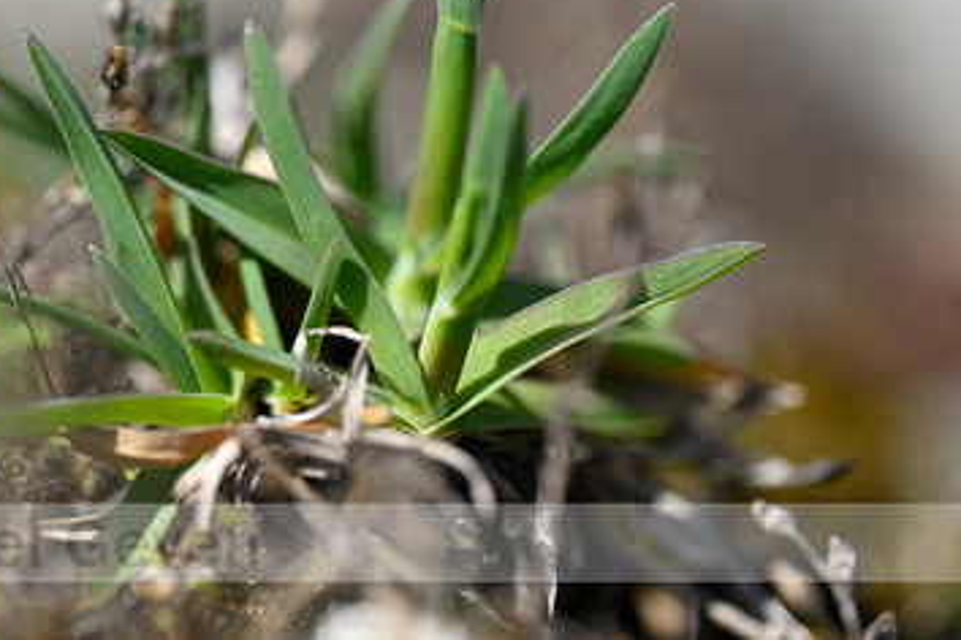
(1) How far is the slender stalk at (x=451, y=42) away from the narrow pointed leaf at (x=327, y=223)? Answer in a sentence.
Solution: I'd say 1.6 cm.
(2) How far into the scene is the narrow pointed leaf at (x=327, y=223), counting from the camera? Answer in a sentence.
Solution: The narrow pointed leaf at (x=327, y=223) sits about 10.8 cm away.
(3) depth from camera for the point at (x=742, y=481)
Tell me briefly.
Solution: Looks like 14.4 cm.
